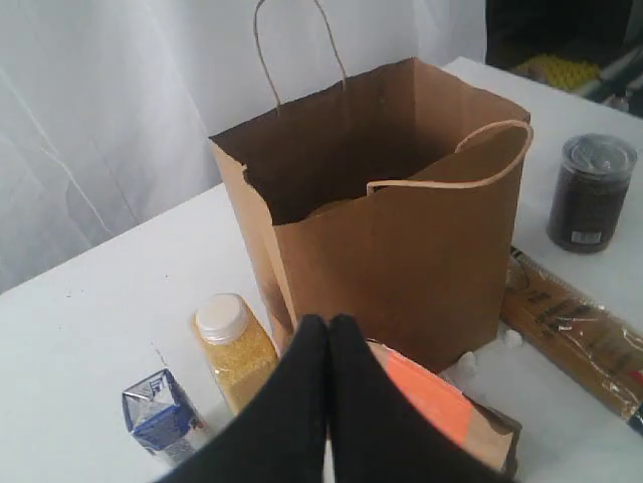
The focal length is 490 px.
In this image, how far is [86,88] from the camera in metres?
0.744

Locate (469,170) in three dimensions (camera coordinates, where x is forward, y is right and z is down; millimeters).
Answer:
(353, 107, -35)

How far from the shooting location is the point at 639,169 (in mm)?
711

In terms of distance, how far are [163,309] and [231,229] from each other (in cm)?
15.9

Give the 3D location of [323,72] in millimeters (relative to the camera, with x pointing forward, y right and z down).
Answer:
(922, 6, -272)

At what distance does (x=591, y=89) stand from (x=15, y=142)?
6.622 ft

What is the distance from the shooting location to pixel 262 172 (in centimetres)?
45.6

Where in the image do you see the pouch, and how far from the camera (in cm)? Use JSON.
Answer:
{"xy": [441, 397], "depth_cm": 33.8}

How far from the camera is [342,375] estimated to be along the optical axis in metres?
0.088

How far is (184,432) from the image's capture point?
1.418 ft

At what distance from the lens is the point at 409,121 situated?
19.49 inches

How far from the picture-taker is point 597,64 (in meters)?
2.144

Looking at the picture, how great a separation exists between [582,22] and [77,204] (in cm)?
255.0

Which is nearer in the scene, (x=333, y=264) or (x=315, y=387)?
(x=315, y=387)

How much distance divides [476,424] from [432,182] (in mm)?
157

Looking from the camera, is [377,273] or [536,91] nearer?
[377,273]

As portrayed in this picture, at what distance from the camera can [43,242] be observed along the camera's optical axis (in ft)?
2.692

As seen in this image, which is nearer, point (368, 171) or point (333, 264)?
point (333, 264)
